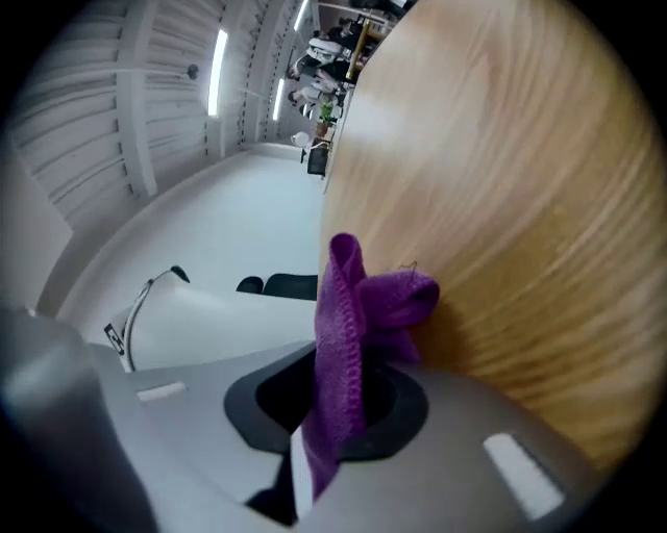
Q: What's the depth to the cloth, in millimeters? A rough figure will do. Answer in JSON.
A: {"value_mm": 72}
